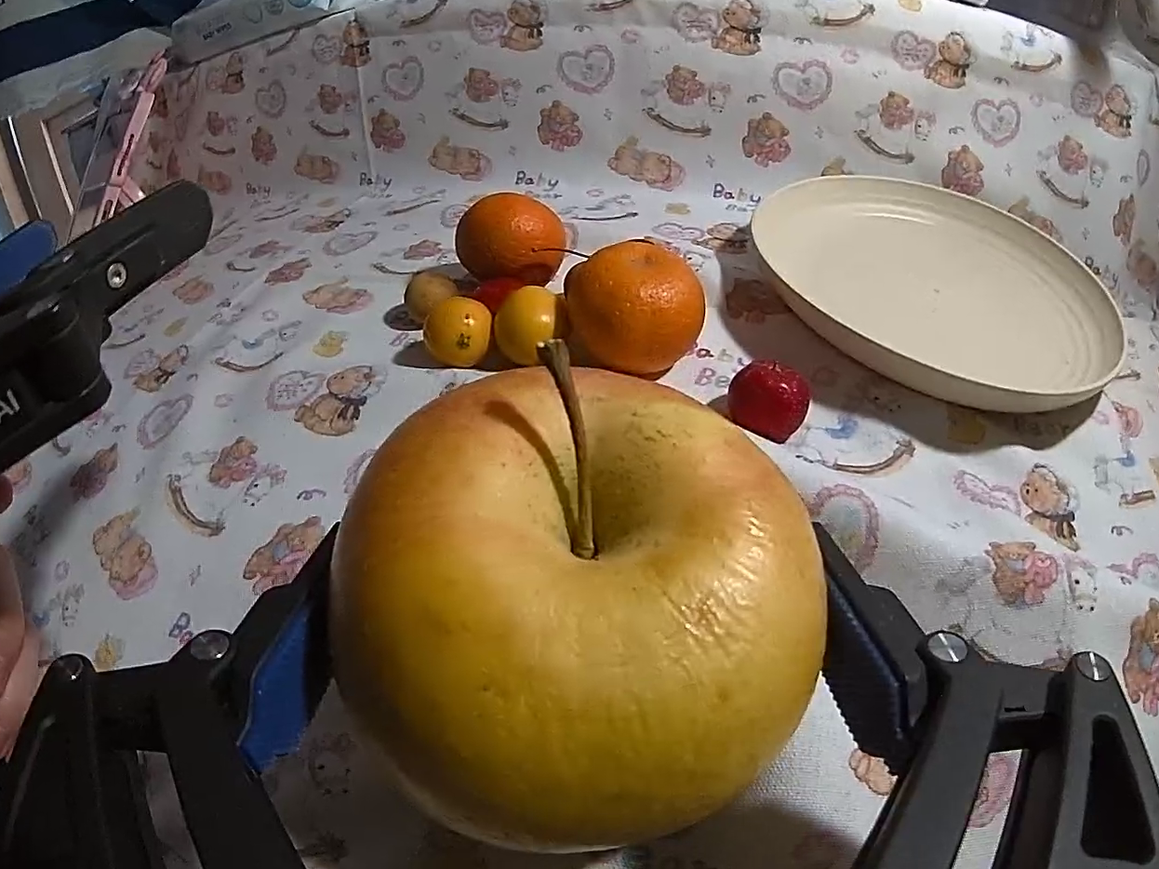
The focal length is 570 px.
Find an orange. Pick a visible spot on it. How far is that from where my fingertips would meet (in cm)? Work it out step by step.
Where the fingertips would meet: at (583, 528), depth ≈ 12.9 cm
Orange: at (636, 303), depth ≈ 19.2 cm
Forward = object depth - fingertip depth = 19.2 - 12.9 = 6.3 cm
Right of the fingertips ≈ 1.9 cm
Down from the fingertips ≈ -5.9 cm
Straight-line distance = √(forward² + right² + down²) = √(6.3² + 1.9² + (-5.9)²) = 8.8 cm
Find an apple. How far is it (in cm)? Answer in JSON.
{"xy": [579, 581], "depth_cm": 7.2}
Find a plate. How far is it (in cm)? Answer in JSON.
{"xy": [931, 287], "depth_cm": 23.9}
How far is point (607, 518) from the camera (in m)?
0.087
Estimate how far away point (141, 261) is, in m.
0.095
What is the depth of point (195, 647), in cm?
6.5
